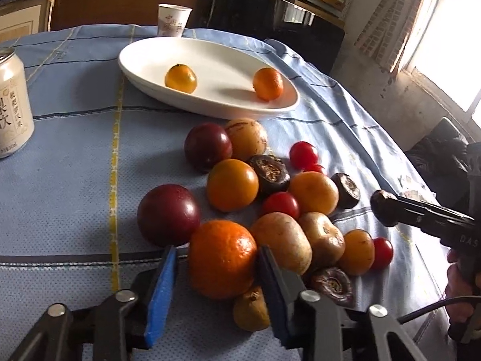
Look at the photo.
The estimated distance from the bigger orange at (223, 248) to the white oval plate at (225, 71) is 34 cm.
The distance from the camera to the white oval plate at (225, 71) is 36 cm.
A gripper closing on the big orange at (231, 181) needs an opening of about 4 cm.
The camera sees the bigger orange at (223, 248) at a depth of 11 cm.
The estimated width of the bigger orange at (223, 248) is 3 cm.
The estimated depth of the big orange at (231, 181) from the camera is 16 cm.
